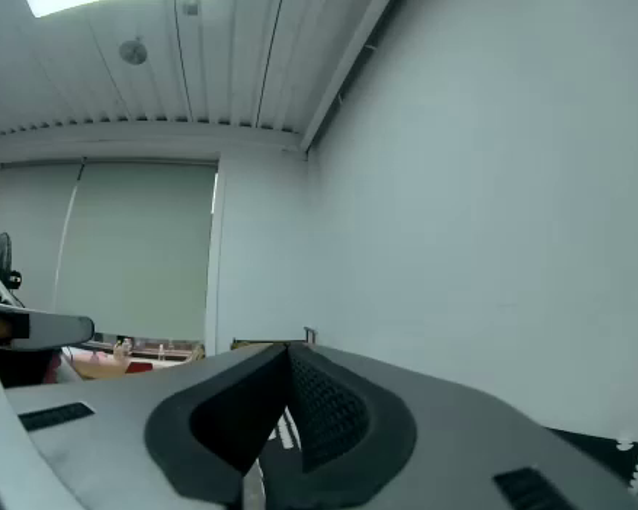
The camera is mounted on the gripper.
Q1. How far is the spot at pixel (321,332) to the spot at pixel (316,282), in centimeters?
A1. Approx. 46 centimeters.

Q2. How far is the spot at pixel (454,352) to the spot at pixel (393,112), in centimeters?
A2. Approx. 126 centimeters.

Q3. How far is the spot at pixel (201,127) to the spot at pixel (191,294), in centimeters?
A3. Approx. 178 centimeters.

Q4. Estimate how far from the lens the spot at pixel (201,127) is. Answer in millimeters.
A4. Approx. 1925 millimeters.

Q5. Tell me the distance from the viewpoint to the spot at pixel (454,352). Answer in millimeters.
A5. Approx. 787 millimeters.

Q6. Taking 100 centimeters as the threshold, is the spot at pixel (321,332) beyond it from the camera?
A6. Yes.

